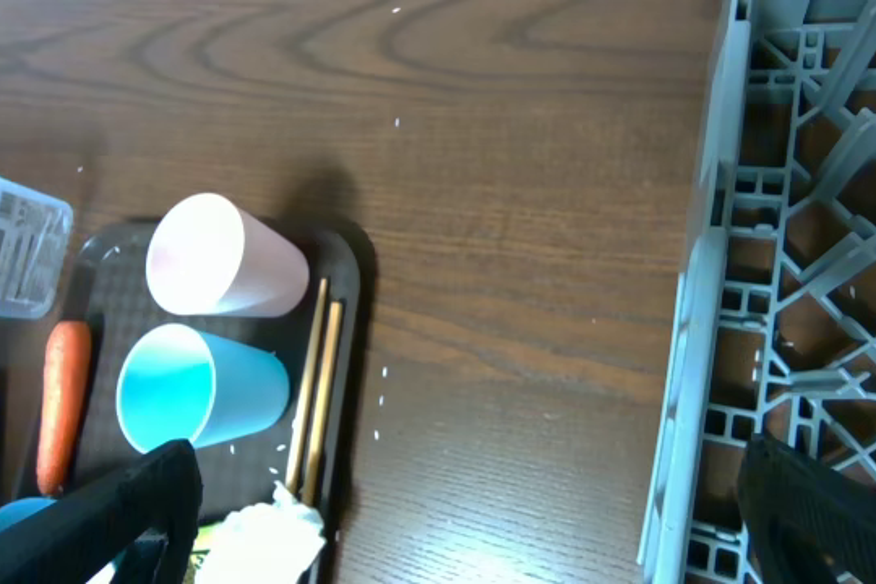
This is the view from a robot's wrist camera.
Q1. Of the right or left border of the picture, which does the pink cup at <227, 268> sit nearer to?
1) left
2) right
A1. 1)

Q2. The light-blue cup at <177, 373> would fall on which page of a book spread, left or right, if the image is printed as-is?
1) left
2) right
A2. 1)

